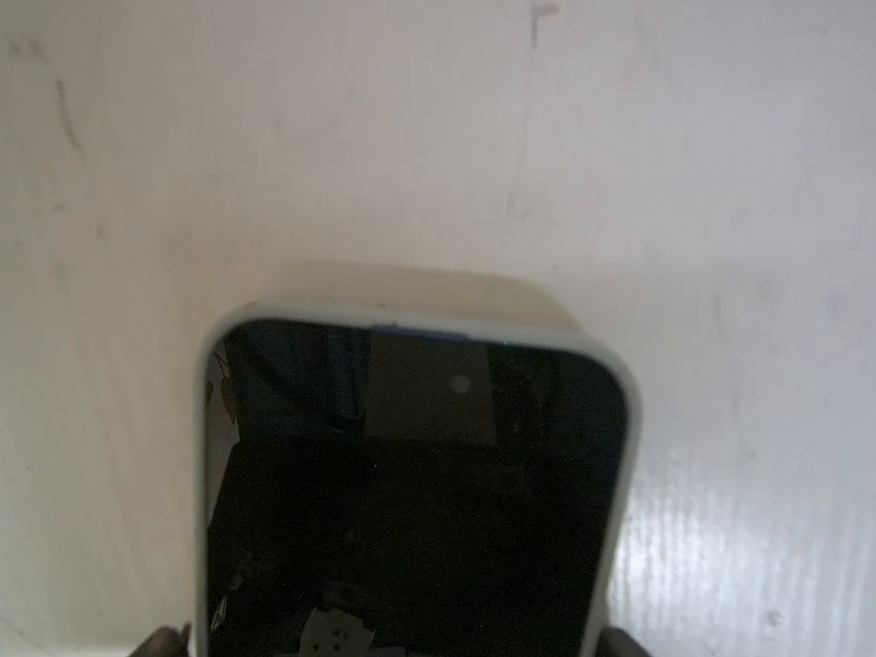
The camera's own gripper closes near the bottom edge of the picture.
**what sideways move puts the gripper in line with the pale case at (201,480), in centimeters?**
Left 3.6 cm

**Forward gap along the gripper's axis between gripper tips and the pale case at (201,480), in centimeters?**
1.0 cm

